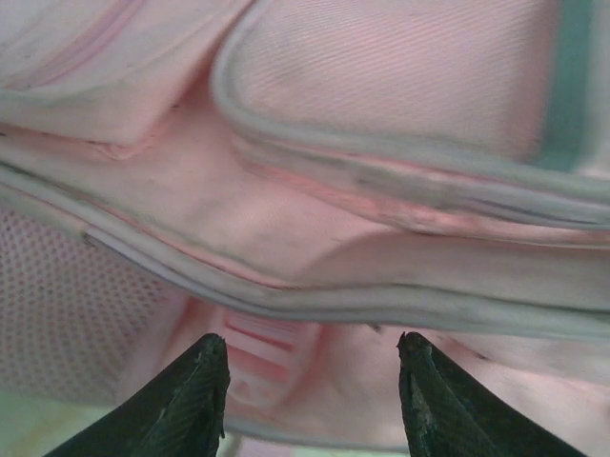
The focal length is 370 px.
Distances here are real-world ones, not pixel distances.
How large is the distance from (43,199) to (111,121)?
5.1 centimetres

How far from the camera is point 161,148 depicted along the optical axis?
0.658 ft

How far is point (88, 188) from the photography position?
0.19 m

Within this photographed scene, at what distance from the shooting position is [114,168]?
0.19 meters

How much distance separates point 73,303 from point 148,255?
0.05m

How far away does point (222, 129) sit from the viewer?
0.20 m

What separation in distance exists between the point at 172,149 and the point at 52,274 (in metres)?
0.09

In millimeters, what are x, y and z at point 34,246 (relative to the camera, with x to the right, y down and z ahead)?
(-133, 9, 184)

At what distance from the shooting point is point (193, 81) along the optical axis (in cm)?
20.6

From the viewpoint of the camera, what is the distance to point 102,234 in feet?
0.59

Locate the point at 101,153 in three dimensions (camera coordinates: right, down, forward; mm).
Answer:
(-106, -39, 196)

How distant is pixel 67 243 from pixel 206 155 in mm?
82

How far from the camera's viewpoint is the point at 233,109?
19.2 centimetres

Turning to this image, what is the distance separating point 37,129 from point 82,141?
0.91 inches

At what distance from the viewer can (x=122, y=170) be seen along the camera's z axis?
19.3 cm

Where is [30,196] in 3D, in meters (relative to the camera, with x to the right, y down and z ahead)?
(-0.134, -0.016, 0.183)

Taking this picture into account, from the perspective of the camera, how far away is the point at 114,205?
7.23 inches
